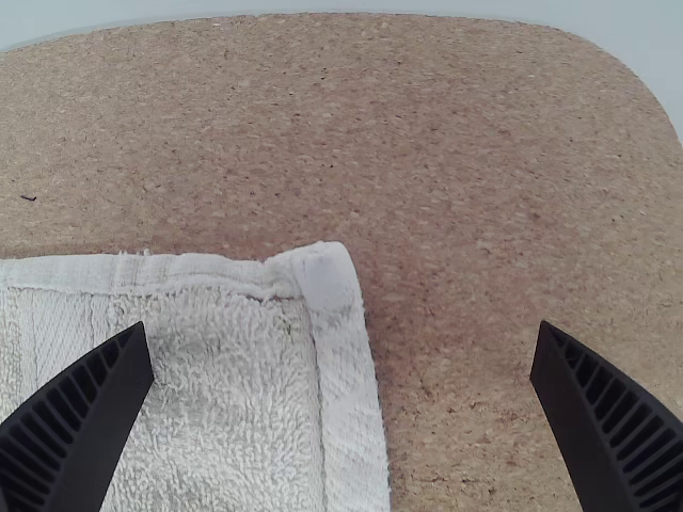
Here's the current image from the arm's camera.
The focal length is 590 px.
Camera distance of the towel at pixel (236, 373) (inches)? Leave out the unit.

4.9

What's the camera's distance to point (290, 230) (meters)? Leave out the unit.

0.133

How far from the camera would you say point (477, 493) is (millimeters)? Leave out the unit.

120

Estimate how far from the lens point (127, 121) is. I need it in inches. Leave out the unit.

5.5

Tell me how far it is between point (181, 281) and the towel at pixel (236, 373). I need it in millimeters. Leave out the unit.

25

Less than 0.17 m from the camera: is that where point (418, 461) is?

yep

